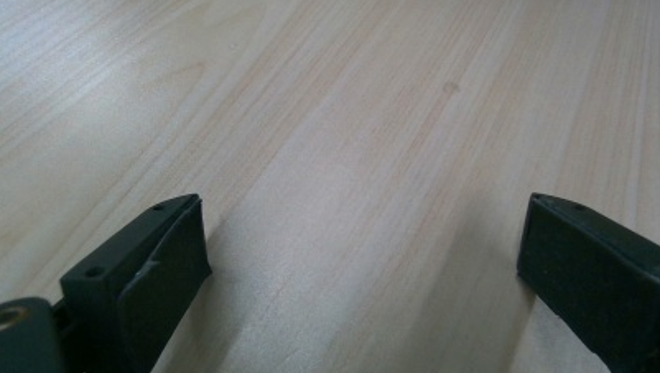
Does pixel 254,217 lie farther from the camera than pixel 249,63? (Y/N)
N
What's the range from the camera to pixel 252,286? Answer in meters. A rough figure will do. Digits only.
0.10
How far is pixel 405,336 from me, looking through this camera? Answer in meters. A rough figure will do. Digits only.
0.09
